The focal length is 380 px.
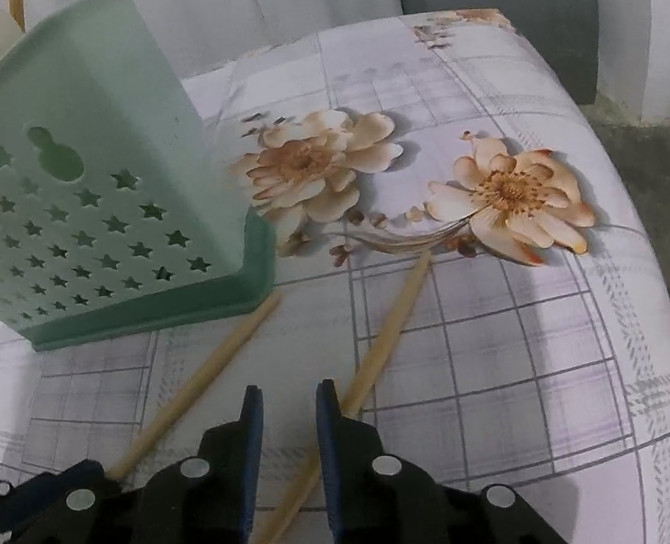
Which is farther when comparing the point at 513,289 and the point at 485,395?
the point at 513,289

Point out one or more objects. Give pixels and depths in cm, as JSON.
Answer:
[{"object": "printed flower", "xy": [513, 201], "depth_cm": 16.0}]

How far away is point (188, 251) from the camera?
0.443 feet

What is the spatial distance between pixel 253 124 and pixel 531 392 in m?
0.257

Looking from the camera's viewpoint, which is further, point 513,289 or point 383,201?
point 383,201

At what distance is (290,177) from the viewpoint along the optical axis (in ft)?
0.705

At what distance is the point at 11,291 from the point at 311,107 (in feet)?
0.767

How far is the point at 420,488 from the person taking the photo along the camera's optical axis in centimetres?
6.9

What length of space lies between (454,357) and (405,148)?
0.126 m

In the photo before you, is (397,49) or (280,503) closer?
(280,503)

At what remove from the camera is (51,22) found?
0.058 metres

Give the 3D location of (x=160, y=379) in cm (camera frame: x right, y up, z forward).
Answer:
(-7.8, -4.8, 15.3)

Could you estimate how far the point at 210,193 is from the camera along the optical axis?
134 millimetres

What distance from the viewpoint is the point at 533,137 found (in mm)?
184

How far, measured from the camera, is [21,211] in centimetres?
10.4

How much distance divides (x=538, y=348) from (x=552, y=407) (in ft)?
0.073

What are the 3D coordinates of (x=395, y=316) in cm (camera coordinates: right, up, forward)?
(2.3, -1.7, 14.4)

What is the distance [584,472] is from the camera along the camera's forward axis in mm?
89
